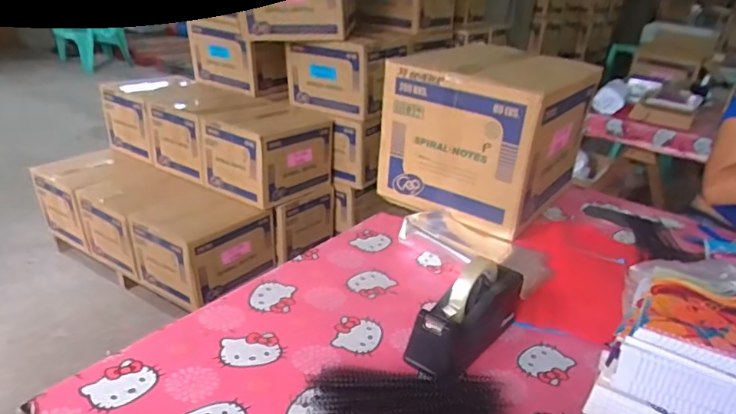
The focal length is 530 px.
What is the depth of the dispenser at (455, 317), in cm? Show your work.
Opposite edges: (414, 367), (514, 270)
Actual span ≈ 19.6 cm
Span in pixels = √((514 - 414)² + (367 - 270)²) = 139 px
Distance from the camera = focal length · actual span / span in pixels = 530 · 19.6 / 139 = 74.7 cm
